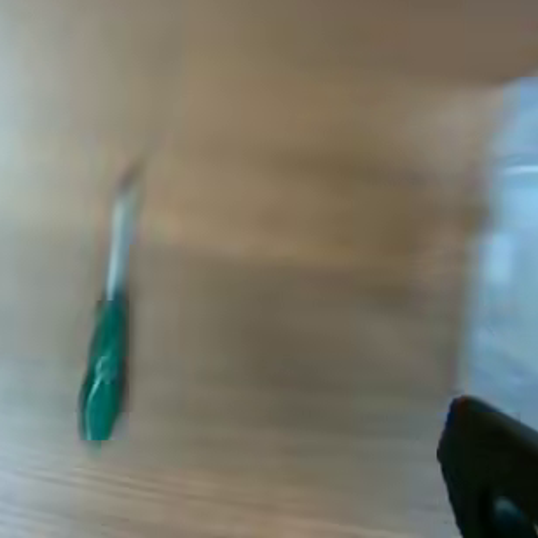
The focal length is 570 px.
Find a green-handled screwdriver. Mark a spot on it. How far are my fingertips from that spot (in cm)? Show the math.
Where the fingertips would meet: at (180, 426), depth ~ 9.5 cm
Green-handled screwdriver: at (107, 362), depth ~ 28.3 cm
Forward = object depth - fingertip depth = 28.3 - 9.5 = 18.8 cm
Right of the fingertips ~ -3.8 cm
Down from the fingertips ~ 3.5 cm
Total distance = sqrt(forward**2 + right**2 + down**2) = sqrt(18.8**2 + (-3.8)**2 + 3.5**2) = 19.5 cm
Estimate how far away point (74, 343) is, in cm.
29.0
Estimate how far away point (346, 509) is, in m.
0.303
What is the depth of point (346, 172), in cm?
28.4
